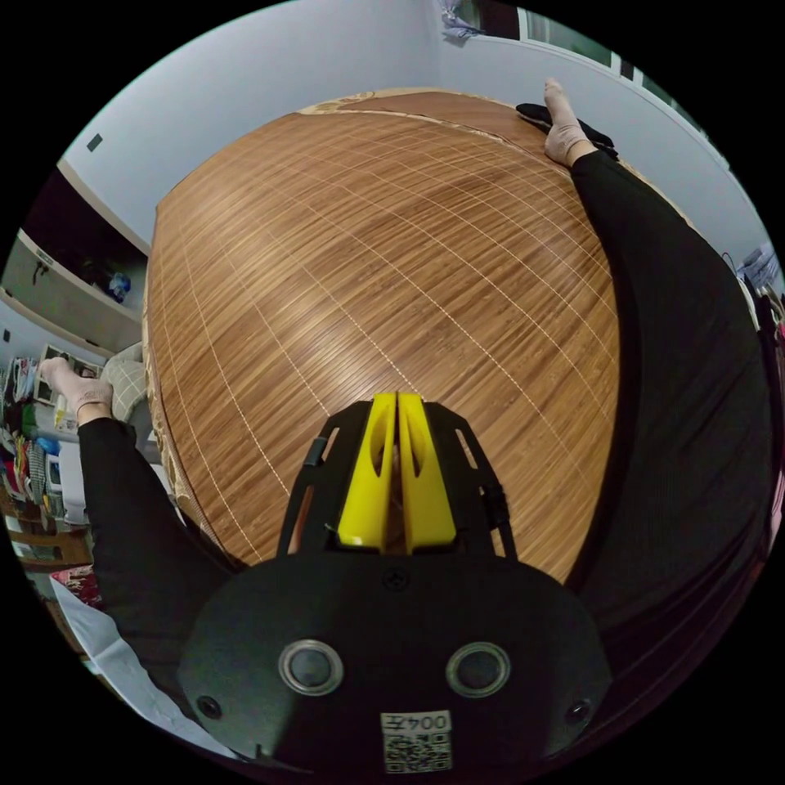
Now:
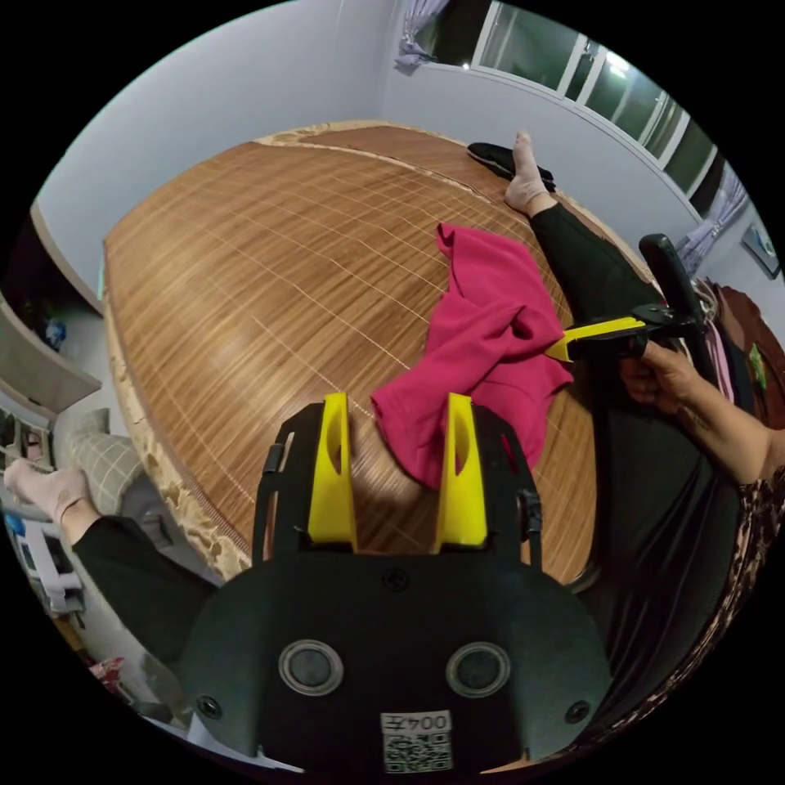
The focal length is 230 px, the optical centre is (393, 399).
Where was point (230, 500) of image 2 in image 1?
[173, 407]
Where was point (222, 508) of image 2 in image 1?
[169, 412]
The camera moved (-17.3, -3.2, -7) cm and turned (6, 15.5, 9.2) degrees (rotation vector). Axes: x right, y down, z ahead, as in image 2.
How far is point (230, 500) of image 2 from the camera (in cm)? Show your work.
Same point in image 1: (173, 407)
Lens distortion: too large to triangulate
Depth ≈ 21.5 cm
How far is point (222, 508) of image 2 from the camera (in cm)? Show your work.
Same point in image 1: (169, 412)
Lens distortion: too large to triangulate
Depth ≈ 21.0 cm
